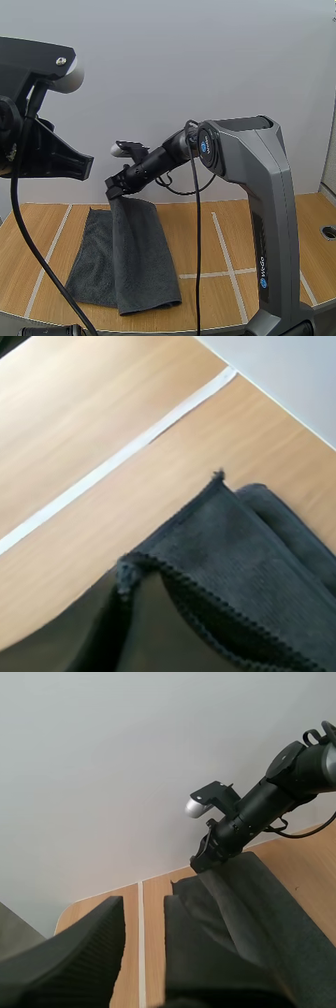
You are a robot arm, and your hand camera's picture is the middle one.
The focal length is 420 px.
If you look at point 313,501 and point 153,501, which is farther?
point 153,501

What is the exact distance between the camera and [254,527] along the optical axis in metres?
0.21

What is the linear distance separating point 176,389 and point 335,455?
0.411 ft

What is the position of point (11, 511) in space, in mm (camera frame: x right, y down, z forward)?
(-113, 5, 303)

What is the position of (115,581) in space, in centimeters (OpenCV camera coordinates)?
(-1.3, 1.9, 10.5)

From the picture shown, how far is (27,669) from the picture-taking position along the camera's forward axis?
6.3 cm

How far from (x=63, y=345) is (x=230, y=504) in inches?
10.03

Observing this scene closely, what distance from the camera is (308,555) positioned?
0.20 m

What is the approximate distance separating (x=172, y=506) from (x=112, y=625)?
161 mm

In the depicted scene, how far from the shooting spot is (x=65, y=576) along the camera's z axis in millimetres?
256

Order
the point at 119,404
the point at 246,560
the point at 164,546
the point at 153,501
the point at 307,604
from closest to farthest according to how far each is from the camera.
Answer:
the point at 307,604, the point at 246,560, the point at 164,546, the point at 153,501, the point at 119,404

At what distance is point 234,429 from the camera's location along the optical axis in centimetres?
25.7

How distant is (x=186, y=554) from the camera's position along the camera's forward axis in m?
0.22

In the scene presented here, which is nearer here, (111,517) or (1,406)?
(111,517)

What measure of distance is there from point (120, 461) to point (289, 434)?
0.11 metres

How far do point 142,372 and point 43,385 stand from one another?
101 mm

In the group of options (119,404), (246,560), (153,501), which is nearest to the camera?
(246,560)

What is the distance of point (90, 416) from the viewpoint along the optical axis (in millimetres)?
318

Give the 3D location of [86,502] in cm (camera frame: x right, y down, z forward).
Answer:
(-5.4, -0.1, 27.8)

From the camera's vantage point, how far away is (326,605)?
18.5 centimetres

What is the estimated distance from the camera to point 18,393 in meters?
0.38

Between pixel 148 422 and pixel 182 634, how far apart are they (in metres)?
0.23
